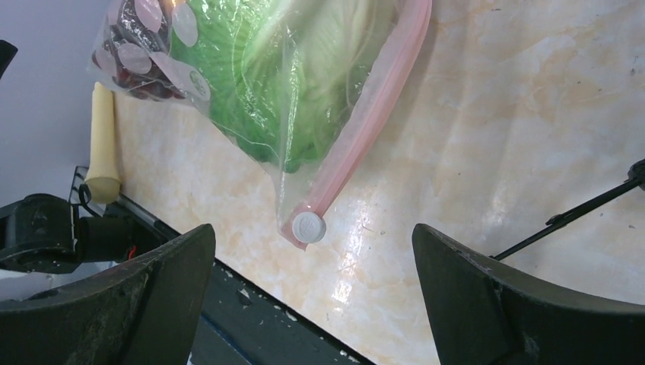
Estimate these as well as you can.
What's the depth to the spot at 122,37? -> 0.251 m
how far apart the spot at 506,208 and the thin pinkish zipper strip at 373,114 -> 0.102 m
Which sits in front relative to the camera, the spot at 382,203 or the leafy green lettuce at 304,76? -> the leafy green lettuce at 304,76
